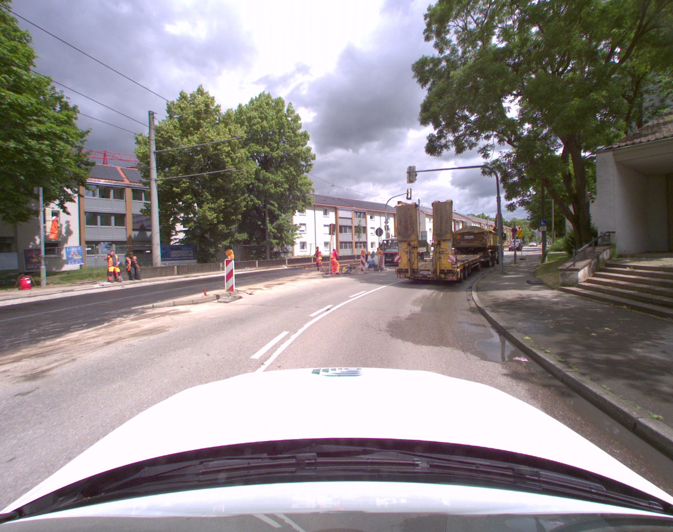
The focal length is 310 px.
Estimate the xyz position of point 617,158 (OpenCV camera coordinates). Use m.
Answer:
(10.64, -4.02, 11.62)

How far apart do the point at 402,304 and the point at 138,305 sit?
24.7 ft

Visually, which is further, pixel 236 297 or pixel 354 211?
pixel 354 211

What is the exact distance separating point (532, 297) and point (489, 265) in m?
15.0

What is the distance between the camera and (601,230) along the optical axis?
39.3 feet

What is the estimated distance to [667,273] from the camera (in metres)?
7.62

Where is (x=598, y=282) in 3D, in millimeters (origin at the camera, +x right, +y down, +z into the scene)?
(7520, 464, 8986)

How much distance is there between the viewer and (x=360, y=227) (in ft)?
149

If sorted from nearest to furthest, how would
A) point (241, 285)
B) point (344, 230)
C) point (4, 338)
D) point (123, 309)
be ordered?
point (4, 338), point (123, 309), point (241, 285), point (344, 230)

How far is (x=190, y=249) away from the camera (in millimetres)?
25257

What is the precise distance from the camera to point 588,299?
783cm

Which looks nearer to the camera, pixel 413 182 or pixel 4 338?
pixel 4 338

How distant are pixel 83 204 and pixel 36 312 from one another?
24.9 metres

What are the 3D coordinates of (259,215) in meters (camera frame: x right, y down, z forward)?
(-7.99, -5.18, 31.26)

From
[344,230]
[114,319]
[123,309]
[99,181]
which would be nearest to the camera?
[114,319]

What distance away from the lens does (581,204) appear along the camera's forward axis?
657 inches

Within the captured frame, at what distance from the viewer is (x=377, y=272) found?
64.9 ft

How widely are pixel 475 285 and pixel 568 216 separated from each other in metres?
9.88

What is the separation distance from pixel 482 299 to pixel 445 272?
327cm

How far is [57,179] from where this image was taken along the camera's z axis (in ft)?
48.2

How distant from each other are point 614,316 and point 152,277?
19.5 meters

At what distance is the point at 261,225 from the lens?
32018mm
